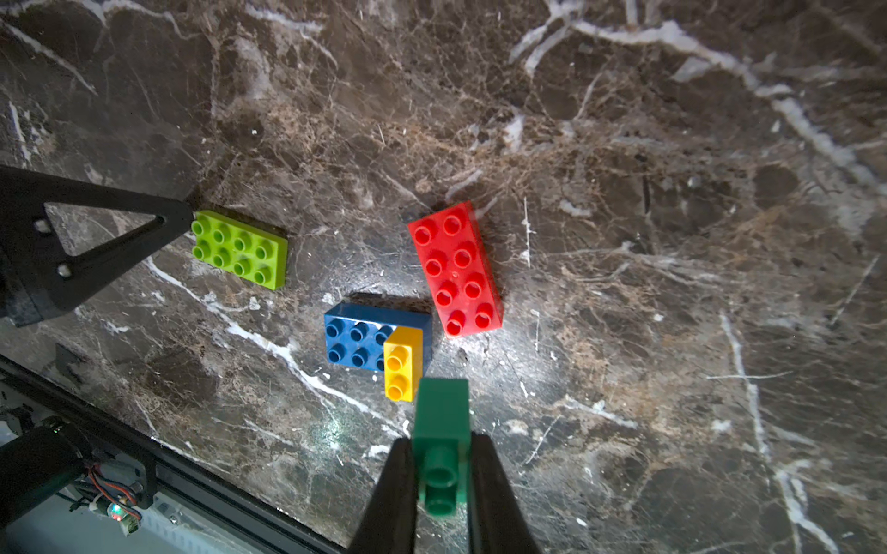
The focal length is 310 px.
Horizontally, relative to the lime brick at <245, 250>, is the yellow brick at <404, 341> left or right in the picture? -> right
In the robot's view, is the lime brick at <245, 250> narrower than 2 cm? Answer yes or no. -> no
In image coordinates, must the lime brick at <245, 250> move up or down to reach the yellow brick at <404, 341>? -> down
